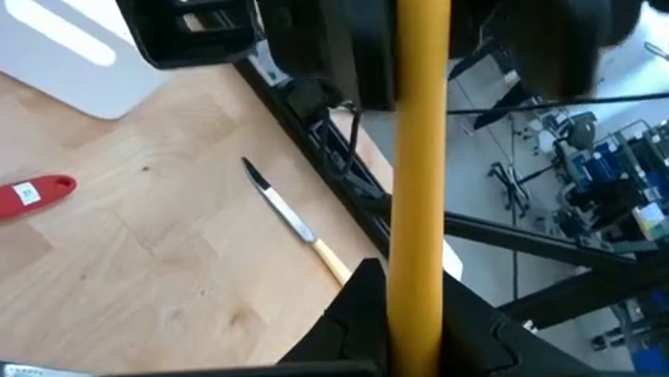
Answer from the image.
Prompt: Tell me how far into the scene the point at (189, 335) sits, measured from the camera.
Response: Maybe 29.9 centimetres.

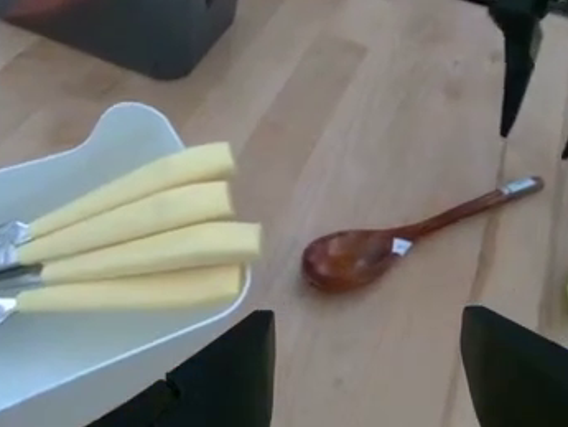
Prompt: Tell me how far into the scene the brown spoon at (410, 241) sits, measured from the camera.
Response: Maybe 35.0 centimetres.

